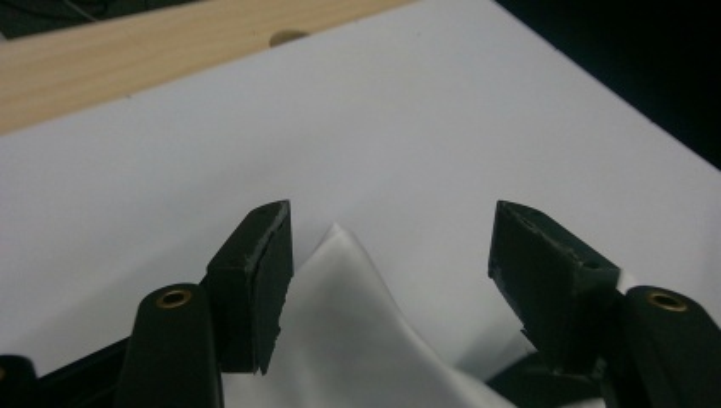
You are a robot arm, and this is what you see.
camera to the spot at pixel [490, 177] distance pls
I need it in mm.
275 millimetres

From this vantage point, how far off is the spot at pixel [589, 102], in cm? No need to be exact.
37 centimetres

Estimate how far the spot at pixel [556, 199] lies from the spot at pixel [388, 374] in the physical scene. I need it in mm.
192 millimetres

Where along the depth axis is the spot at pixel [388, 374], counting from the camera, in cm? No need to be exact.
18 centimetres

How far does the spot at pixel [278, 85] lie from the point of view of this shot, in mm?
266 millimetres

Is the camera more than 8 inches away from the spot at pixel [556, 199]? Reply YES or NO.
YES

